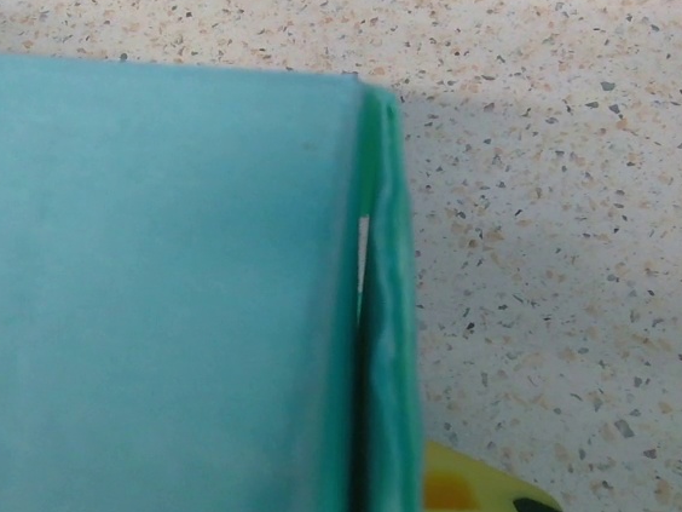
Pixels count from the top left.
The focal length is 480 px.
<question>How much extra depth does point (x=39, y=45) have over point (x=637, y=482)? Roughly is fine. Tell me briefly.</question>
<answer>Depth difference is 3 inches.</answer>
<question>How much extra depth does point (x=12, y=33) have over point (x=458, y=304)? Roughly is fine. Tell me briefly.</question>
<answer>Depth difference is 2 inches.</answer>
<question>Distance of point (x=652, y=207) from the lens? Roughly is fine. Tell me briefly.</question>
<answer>That's 5 inches.</answer>
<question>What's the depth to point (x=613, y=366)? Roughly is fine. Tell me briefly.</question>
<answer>That's 5 inches.</answer>
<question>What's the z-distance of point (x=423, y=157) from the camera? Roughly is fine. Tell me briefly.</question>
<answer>I'd estimate 6 inches.</answer>
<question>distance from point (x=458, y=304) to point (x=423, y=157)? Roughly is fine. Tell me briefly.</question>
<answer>That's roughly 2 inches.</answer>
